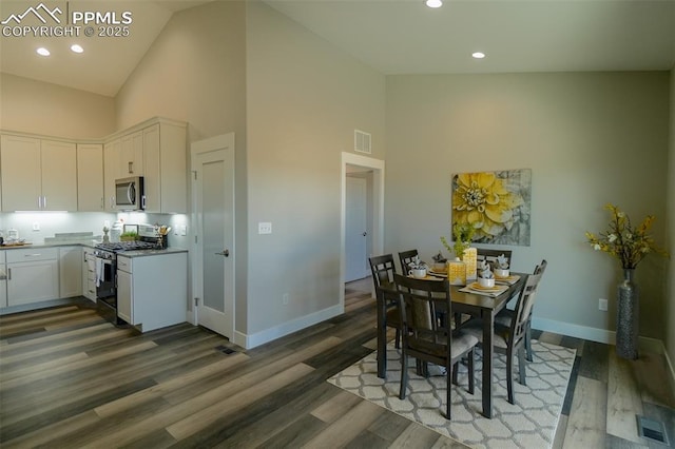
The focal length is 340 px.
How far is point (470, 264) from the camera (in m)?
3.287
